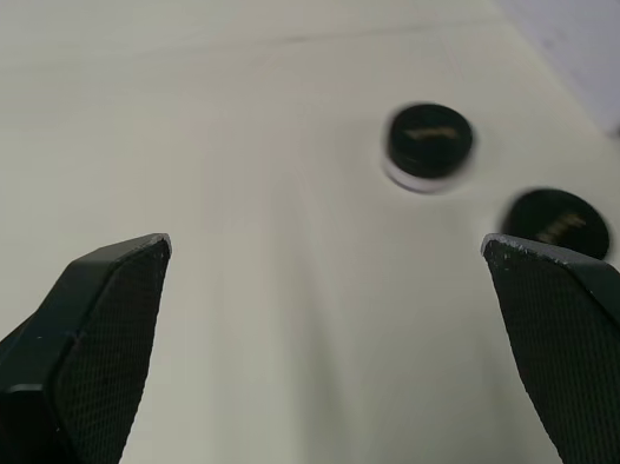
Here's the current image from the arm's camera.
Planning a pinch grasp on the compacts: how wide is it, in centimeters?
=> 5 cm
